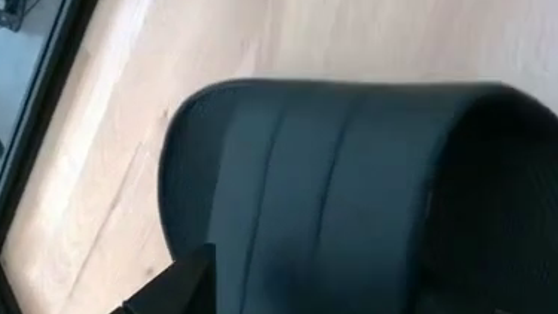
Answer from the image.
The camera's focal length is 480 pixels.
- Work out whether the spot at pixel (x=130, y=29) or the spot at pixel (x=545, y=262) is the more distant one.
- The spot at pixel (x=130, y=29)
- Range to the spot at pixel (x=537, y=255)?
- 5.1 inches
- How far back from the lens is the spot at pixel (x=61, y=14)?
- 13.7 inches
- Quick one: depth of the spot at pixel (x=557, y=91)?
- 6.1 inches
- Please compute the straight-line distance between the spot at pixel (x=61, y=14) and the spot at pixel (x=113, y=15).
- 1.8 inches
- What depth would a depth sensor at the camera report for the spot at pixel (x=109, y=216)?
- 12.3 inches
